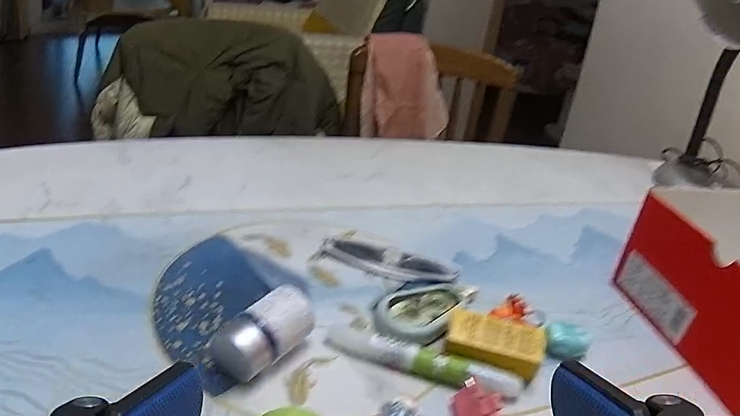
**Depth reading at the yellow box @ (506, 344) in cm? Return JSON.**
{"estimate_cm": 38.4}

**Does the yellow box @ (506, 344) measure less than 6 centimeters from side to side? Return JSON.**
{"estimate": true}

